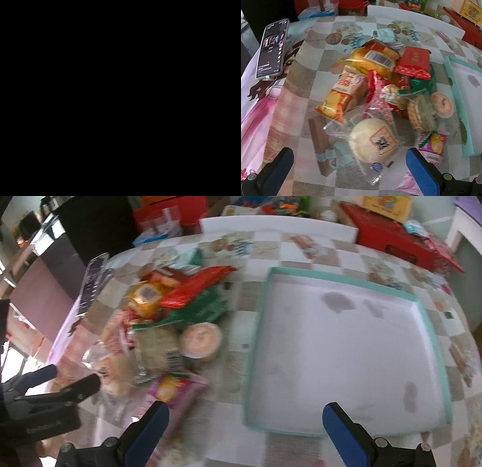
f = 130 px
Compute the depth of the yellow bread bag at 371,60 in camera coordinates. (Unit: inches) 8.1 in or so.
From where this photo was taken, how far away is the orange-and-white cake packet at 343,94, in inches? Its depth is about 7.2 in.
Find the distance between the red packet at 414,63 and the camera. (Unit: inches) That's 8.5 in.
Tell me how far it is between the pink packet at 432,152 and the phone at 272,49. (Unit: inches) About 14.5 in.
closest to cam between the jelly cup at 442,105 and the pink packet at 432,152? Should be the pink packet.
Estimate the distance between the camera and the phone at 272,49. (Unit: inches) I'd say 9.6 in.
